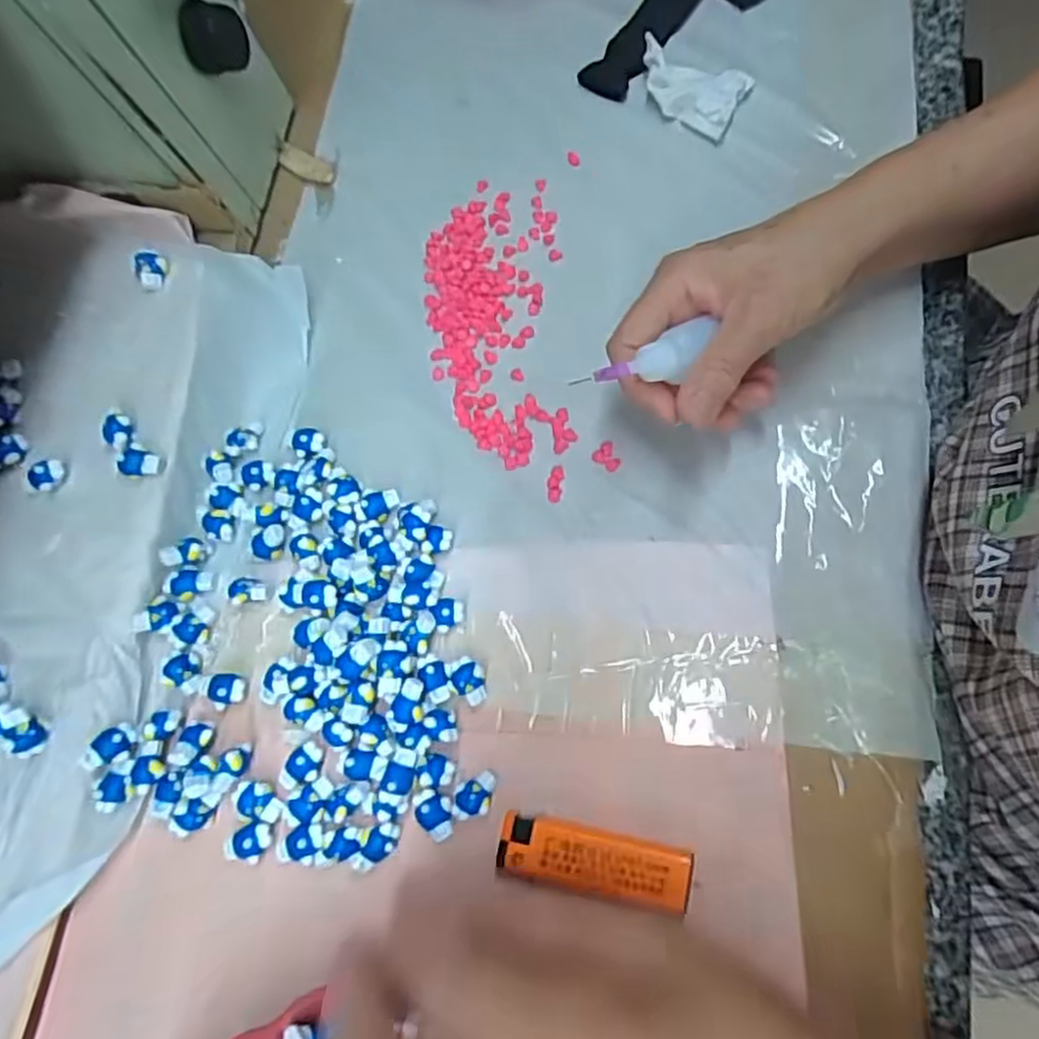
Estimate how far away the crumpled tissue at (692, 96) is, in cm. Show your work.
Edges: (645, 36), (752, 90)
Physical span ~ 7.0 cm
Apparent span = sqrt((752 - 645)**2 + (90 - 36)**2) = 120 px
Focal length ~ 690 px
Distance = focal length * physical span / apparent span = 690 * 7.0 / 120 = 40.2 cm
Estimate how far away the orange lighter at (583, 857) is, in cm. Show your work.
Edges: (499, 839), (692, 883)
Physical span ~ 8.2 cm
Apparent span = sqrt((692 - 499)**2 + (883 - 839)**2) = 198 px
Distance = focal length * physical span / apparent span = 690 * 8.2 / 198 = 28.6 cm
